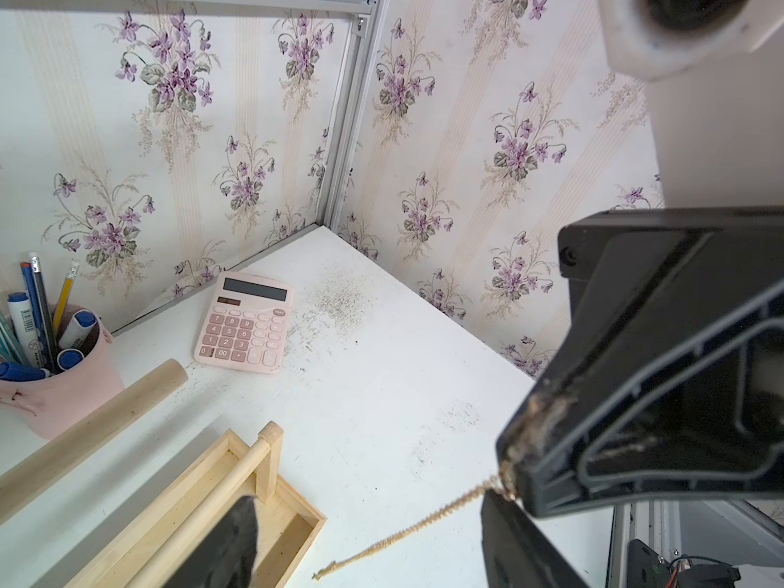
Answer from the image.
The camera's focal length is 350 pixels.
- width of the pink calculator in centimetres? Format: JSON
- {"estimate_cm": 12.1}
- Please compare the pink calculator and the pink pen cup and say which is nearer to the camera. Format: JSON
- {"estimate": "pink pen cup"}
